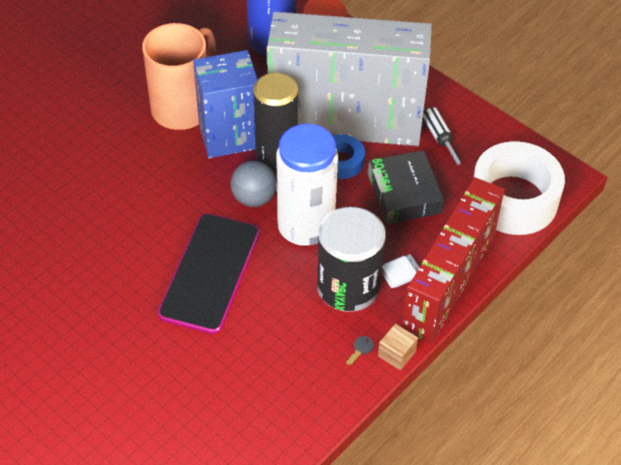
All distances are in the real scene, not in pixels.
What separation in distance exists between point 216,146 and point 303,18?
195 millimetres

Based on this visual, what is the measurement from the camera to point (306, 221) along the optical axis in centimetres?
142.0

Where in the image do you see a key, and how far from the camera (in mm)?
(361, 348), 1376 mm

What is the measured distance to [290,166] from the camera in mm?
1354

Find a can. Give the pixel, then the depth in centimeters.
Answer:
(350, 259), 132.3 centimeters

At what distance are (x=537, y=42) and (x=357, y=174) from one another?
1.617 meters

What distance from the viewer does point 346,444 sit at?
4.352ft

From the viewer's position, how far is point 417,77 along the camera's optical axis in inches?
57.65

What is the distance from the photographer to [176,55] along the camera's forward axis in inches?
61.89

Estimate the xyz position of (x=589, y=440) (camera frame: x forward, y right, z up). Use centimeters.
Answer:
(235.7, 54.1, -40.4)

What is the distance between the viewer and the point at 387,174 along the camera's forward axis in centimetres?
149.7

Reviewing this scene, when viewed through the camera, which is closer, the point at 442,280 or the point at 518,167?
the point at 442,280

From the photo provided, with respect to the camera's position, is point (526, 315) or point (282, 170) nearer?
point (282, 170)

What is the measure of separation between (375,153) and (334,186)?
0.557 feet

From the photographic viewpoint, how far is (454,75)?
294.4 cm

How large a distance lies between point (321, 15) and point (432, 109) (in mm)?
188

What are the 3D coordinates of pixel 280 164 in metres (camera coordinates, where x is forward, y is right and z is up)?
(1.369, -0.033, 0.077)

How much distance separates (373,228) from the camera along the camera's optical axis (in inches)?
52.93

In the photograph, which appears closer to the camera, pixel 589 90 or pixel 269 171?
pixel 269 171
